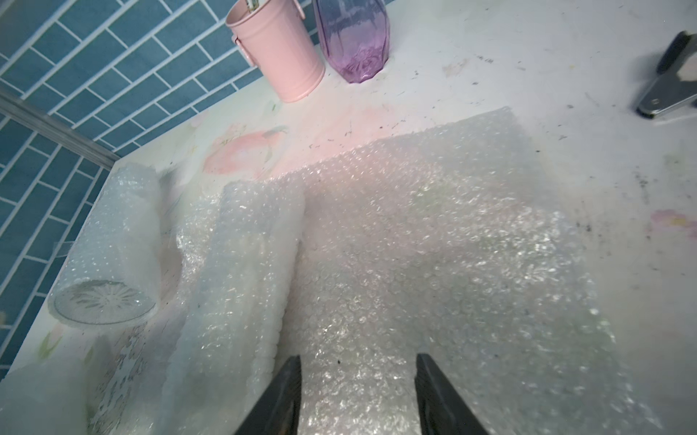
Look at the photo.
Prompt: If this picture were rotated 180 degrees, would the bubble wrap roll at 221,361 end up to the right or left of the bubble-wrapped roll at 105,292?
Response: left

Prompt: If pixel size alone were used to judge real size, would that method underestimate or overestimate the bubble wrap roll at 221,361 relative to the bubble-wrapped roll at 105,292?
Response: overestimate

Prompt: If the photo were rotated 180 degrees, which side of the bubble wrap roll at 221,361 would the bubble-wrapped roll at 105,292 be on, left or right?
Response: right

